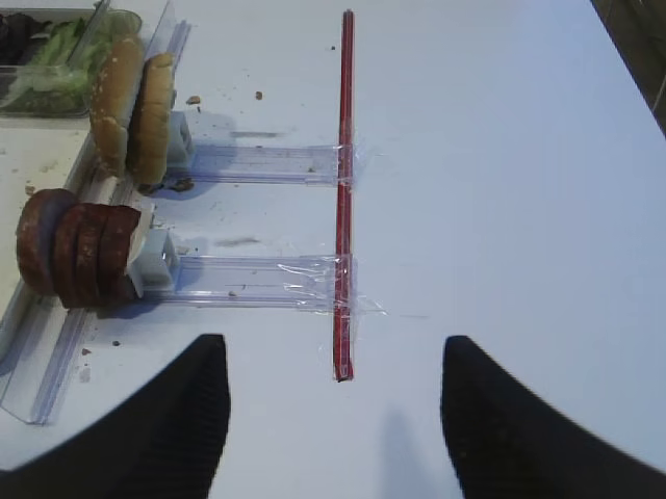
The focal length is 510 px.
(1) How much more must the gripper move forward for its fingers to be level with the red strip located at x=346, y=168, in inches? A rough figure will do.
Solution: 12 inches
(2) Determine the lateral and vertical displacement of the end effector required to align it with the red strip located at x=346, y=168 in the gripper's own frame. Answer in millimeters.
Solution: 10 millimeters right, then 26 millimeters down
